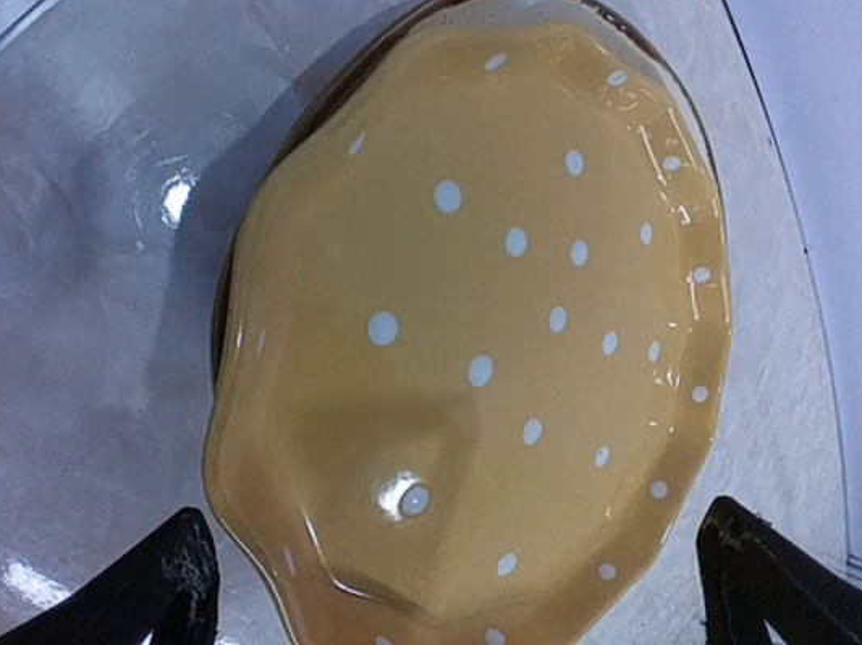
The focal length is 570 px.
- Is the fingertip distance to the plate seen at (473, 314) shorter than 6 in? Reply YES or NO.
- YES
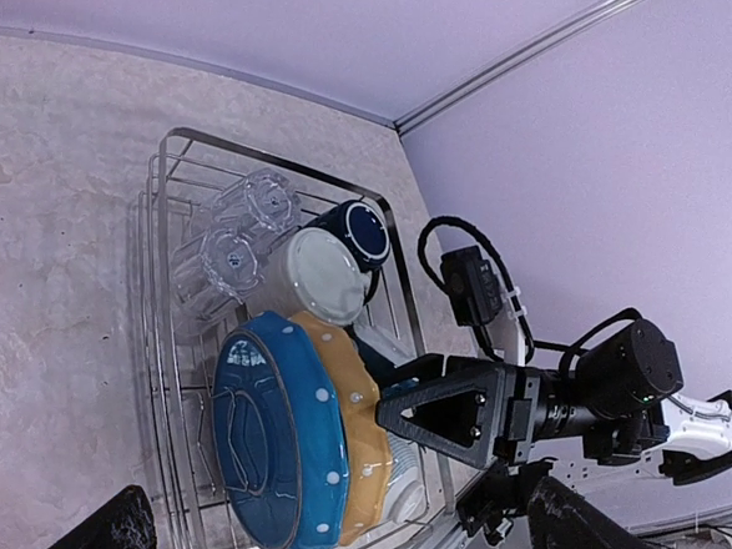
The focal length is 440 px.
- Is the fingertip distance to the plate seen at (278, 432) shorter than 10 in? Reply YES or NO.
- YES
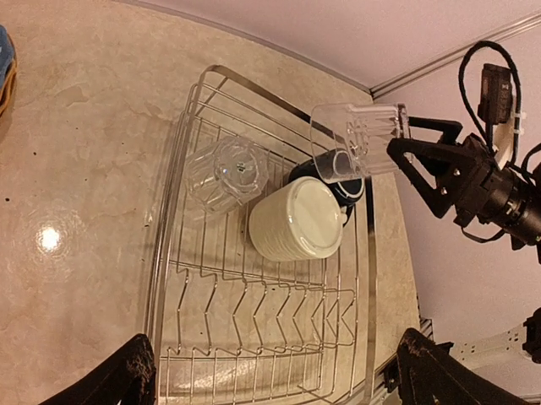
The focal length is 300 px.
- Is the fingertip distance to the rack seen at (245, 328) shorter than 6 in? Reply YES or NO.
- NO
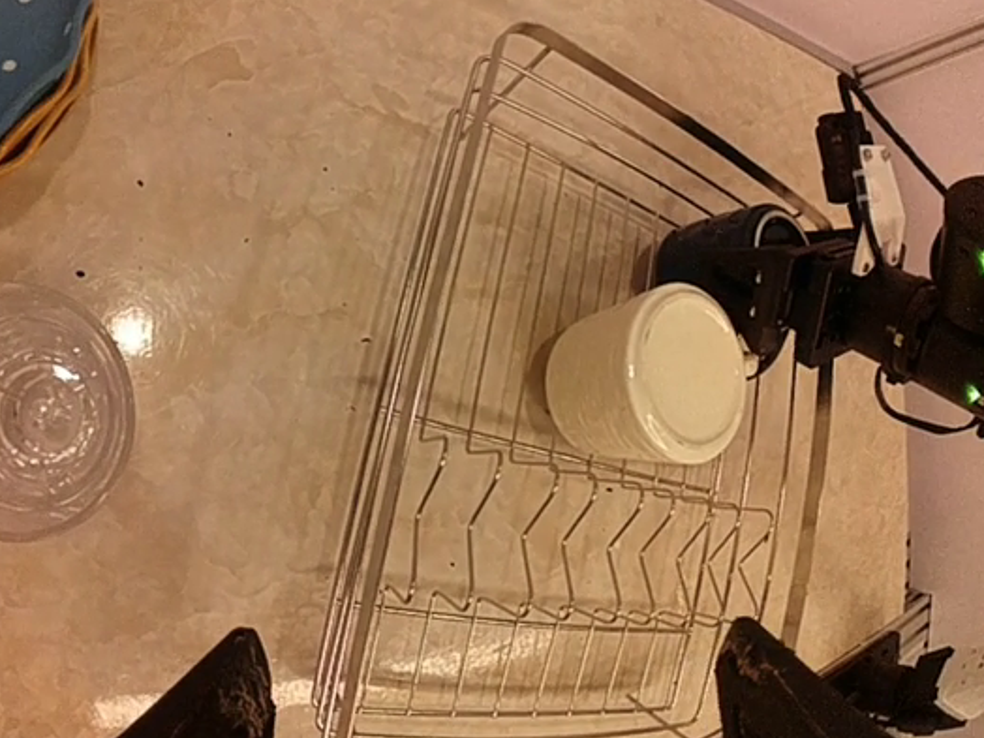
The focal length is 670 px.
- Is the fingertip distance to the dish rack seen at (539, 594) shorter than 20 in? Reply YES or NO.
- YES
